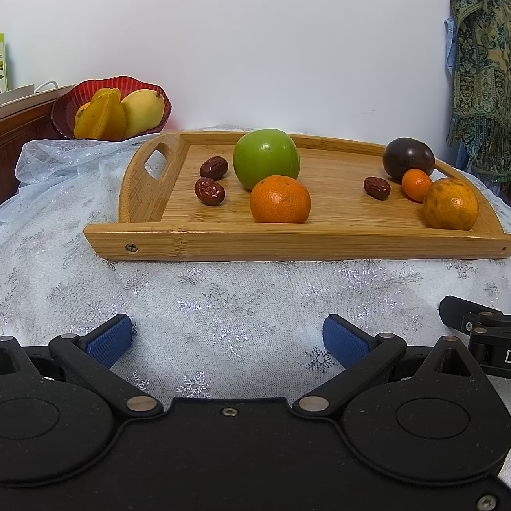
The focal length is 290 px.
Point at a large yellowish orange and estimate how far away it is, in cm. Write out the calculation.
Position in the image: (280, 199)
Opposite edges: (250, 198), (310, 199)
Size in the image = sqrt((310 - 250)**2 + (199 - 198)**2) = 60 px
Physical size ~ 4.1 cm
Distance from the camera = focal length * physical size / size in the image = 290 * 4.1 / 60 = 19.8 cm
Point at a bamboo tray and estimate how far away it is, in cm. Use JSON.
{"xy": [205, 236], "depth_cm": 17.6}
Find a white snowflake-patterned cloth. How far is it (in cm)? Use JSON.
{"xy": [221, 329], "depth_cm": 15.2}
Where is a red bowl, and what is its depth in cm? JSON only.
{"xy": [65, 107], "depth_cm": 42.8}
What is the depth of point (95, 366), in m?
0.073
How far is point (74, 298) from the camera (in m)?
0.166
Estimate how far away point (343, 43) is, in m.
0.500
